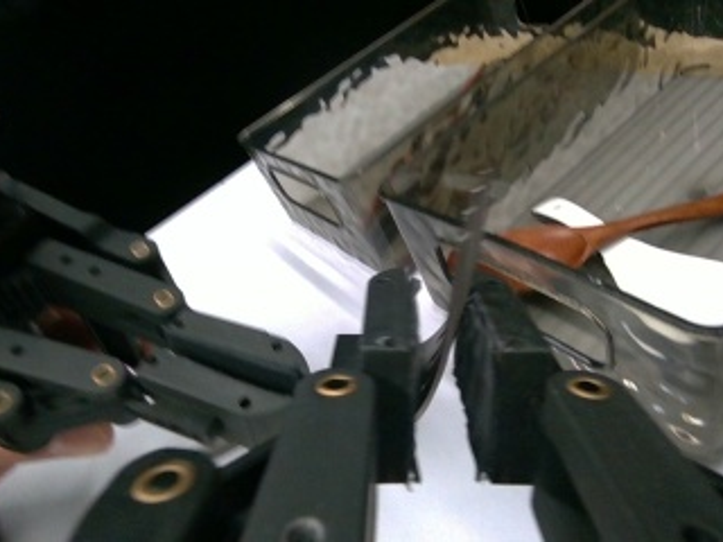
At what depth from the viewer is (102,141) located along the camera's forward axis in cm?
60.1

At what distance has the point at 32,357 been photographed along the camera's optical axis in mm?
124

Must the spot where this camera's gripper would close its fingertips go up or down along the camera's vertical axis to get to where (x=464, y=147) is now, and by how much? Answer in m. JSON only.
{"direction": "up", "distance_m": 0.069}

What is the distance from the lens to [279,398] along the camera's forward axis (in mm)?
126

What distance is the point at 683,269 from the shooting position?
0.646 feet

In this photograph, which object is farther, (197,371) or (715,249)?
(715,249)

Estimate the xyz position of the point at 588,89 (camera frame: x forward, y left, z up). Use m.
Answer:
(0.282, -0.134, 0.107)

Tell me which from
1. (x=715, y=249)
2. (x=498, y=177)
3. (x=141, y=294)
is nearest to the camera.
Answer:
(x=141, y=294)

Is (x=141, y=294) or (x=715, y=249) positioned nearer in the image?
(x=141, y=294)

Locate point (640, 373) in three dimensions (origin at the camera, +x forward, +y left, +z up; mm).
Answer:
(149, -87, -32)

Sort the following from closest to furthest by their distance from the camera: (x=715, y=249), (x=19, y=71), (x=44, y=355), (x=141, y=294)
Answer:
(x=44, y=355) < (x=141, y=294) < (x=715, y=249) < (x=19, y=71)

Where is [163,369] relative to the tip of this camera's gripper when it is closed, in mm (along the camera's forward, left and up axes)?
(14, 64, -18)

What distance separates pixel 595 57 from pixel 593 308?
19.8cm

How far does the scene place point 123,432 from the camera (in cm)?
30.1

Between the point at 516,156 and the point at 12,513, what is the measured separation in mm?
353

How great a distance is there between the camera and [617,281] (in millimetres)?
212

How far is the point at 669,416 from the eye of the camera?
15.3 cm

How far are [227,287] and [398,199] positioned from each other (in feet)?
0.66

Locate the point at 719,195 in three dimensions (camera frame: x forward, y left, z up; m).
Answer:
(0.223, -0.169, 0.036)

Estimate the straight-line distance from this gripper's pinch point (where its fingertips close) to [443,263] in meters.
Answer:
0.11

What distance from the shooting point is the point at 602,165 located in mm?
291

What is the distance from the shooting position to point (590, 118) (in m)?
0.29

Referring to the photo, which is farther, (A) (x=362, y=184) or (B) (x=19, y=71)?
(B) (x=19, y=71)

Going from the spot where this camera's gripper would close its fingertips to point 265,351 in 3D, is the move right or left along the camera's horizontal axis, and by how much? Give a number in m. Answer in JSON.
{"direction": "left", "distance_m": 0.040}

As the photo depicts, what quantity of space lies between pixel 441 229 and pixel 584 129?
0.524ft

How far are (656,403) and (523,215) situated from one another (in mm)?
154

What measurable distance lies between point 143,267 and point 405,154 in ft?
0.48
